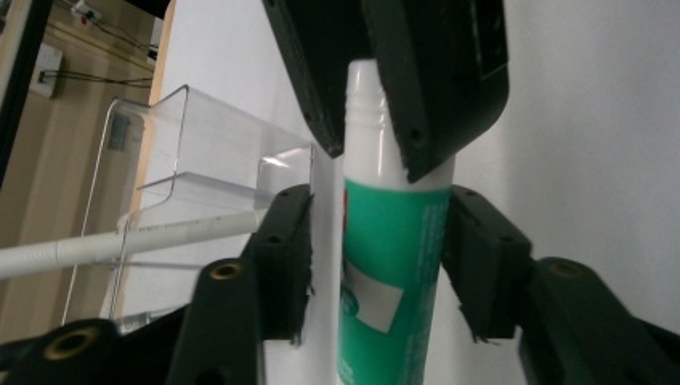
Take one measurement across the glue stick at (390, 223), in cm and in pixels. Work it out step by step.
Actual size ≈ 2.3 cm
Opposite edges: (345, 222), (444, 225)
Apparent size = √((444 - 345)² + (225 - 222)²) = 99 px
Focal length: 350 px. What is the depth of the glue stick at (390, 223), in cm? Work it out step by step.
Distance = focal length · actual size / apparent size = 350 · 2.3 / 99 = 8.1 cm
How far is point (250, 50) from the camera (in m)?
0.308
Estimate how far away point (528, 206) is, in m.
0.139
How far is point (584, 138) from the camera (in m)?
0.130
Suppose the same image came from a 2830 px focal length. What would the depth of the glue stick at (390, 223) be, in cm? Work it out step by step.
Distance = focal length · actual size / apparent size = 2830 · 2.3 / 99 = 65.7 cm
